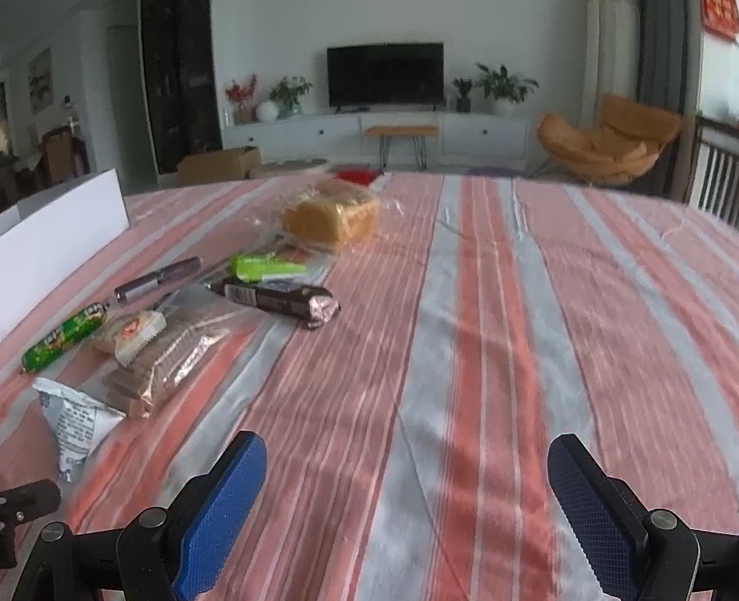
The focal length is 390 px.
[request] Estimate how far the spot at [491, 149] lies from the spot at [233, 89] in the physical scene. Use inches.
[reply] roughly 83.4 in
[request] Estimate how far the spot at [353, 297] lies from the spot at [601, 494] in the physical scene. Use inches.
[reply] roughly 9.9 in
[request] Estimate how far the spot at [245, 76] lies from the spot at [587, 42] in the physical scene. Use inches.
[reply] roughly 103.3 in
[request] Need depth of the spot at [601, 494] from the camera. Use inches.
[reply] 2.8 in, roughly.
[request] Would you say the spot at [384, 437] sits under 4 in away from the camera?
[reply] no
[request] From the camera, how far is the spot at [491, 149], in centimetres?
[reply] 257.4 cm or so.
